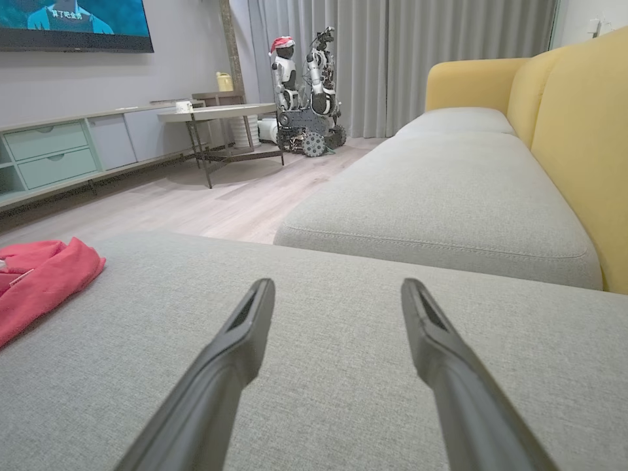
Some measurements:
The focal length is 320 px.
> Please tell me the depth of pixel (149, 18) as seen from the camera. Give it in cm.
About 265.0 cm.
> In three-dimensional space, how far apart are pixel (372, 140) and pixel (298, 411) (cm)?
~347.5 cm
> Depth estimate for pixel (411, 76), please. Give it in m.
Roughly 3.230 m from the viewpoint.
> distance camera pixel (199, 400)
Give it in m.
About 0.064 m.
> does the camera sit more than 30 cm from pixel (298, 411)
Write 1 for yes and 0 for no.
0
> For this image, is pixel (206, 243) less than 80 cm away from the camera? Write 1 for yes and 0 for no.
1
